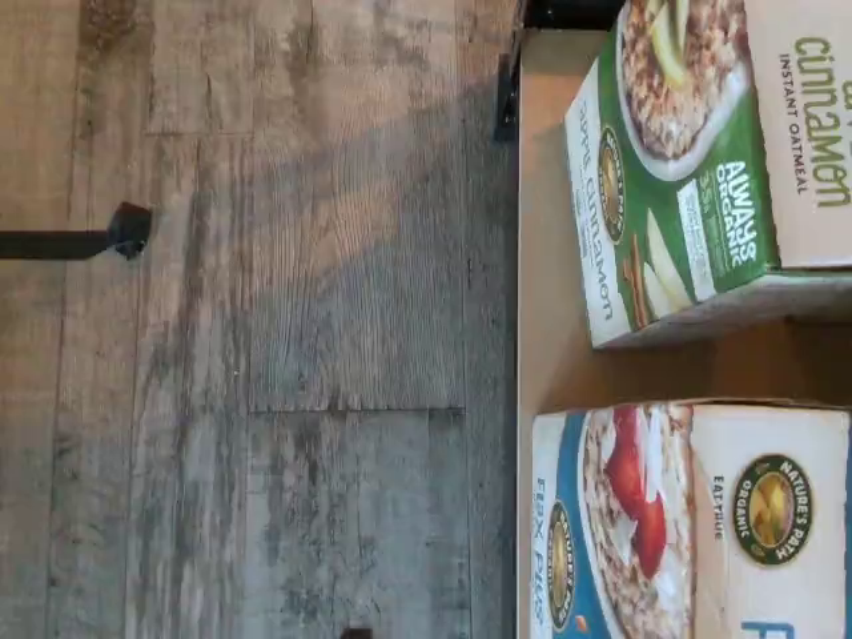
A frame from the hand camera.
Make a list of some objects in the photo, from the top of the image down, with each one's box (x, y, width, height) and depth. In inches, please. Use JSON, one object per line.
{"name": "green oatmeal box", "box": [566, 0, 286, 346], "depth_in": 9.4}
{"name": "brown cardboard box", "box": [517, 32, 335, 607], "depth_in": 16.4}

